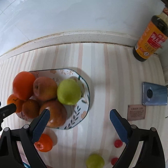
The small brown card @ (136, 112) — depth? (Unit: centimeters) 19.1
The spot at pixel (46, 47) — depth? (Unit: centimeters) 26.0
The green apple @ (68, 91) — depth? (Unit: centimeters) 16.0
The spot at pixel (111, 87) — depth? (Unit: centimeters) 21.3
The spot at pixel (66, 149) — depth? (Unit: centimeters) 17.9
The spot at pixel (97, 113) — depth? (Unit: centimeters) 20.0
